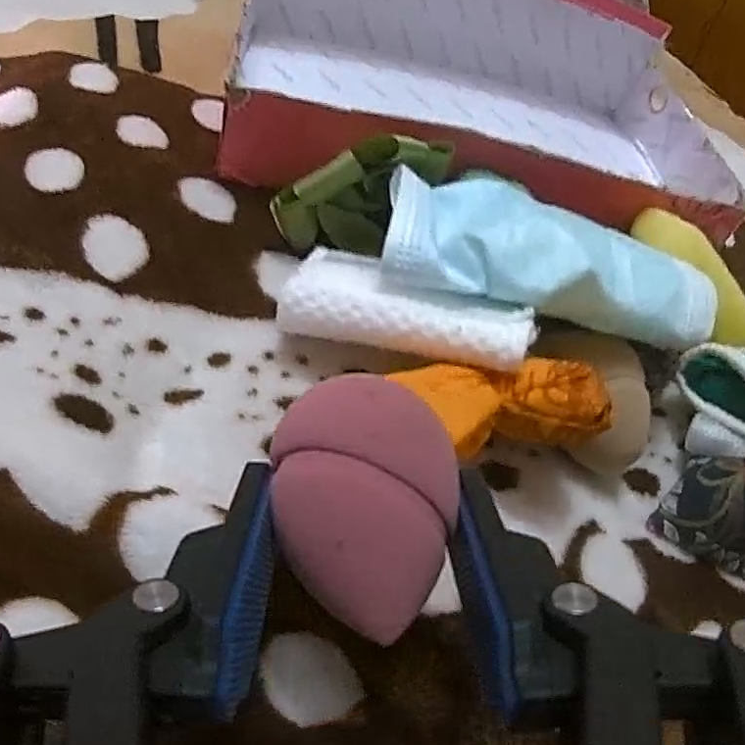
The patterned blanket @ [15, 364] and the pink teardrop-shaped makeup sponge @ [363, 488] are 4.7 inches apart.
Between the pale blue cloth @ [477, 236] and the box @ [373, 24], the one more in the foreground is the pale blue cloth.
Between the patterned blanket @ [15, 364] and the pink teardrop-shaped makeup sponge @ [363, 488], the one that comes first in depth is the pink teardrop-shaped makeup sponge.
